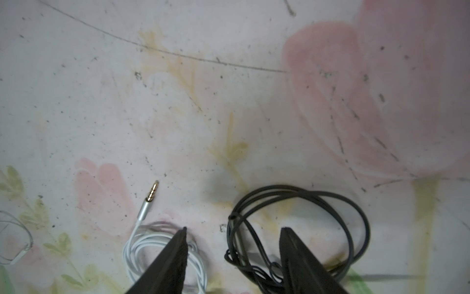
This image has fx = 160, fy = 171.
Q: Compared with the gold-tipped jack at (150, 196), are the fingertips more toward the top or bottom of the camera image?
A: Bottom
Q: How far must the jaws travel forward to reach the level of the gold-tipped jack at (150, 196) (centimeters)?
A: Approximately 2.9 cm
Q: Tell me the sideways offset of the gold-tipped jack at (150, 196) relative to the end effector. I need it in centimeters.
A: 6.1 cm to the left
